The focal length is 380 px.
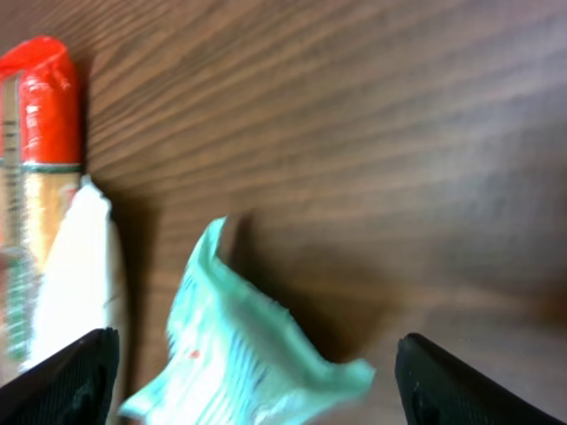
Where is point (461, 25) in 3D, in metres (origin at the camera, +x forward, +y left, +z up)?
(0.112, -0.050, 0.053)

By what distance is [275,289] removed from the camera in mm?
157

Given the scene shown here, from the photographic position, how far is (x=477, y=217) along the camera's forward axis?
115mm

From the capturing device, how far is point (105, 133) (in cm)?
21.2

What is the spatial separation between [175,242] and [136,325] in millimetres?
63

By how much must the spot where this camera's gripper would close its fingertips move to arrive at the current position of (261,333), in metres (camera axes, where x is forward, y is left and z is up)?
(0.029, 0.000, -0.005)

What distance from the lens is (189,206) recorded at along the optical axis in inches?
7.08

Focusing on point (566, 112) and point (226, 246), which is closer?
point (566, 112)

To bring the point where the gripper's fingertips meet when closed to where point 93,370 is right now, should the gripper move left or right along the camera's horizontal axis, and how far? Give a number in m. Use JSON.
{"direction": "left", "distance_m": 0.035}

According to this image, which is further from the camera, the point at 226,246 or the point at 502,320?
the point at 226,246

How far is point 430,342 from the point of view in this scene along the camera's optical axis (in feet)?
0.278

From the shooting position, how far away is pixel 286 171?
148 mm

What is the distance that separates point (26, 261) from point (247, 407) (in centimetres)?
17.3

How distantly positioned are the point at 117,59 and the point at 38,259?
0.124m

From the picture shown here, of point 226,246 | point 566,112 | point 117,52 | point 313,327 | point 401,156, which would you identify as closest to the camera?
point 566,112

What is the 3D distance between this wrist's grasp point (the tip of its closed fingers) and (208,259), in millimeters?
52

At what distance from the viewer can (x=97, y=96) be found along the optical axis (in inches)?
8.40

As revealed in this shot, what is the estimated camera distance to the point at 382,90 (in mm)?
125

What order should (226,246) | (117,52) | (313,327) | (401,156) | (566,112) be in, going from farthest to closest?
1. (117,52)
2. (226,246)
3. (313,327)
4. (401,156)
5. (566,112)

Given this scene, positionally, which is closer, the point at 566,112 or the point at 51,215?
the point at 566,112

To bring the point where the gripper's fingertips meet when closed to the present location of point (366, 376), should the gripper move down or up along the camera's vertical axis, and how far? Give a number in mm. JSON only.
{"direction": "down", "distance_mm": 21}

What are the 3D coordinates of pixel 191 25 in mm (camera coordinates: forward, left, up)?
(168, 41, 84)

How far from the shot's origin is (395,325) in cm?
13.1

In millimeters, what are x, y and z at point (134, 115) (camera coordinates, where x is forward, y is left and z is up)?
(196, 79, 51)

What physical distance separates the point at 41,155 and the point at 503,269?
223 millimetres

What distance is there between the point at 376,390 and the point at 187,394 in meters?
0.070

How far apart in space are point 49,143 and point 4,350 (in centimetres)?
14.2
